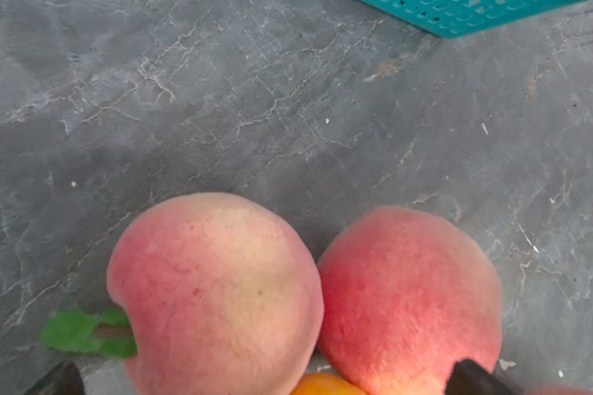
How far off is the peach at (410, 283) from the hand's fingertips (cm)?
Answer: 6.9 centimeters.
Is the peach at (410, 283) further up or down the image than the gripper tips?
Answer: Up.
